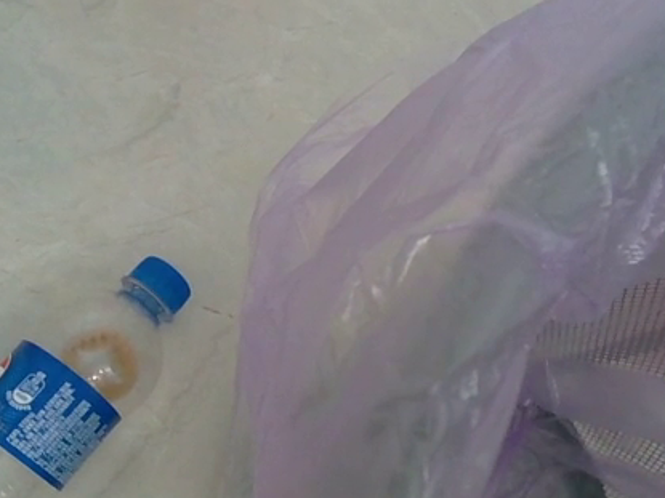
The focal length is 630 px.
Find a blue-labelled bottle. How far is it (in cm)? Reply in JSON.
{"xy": [56, 415], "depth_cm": 26.0}
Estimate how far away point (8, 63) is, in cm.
34.8
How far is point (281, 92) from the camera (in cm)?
38.8
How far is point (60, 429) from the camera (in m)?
0.261
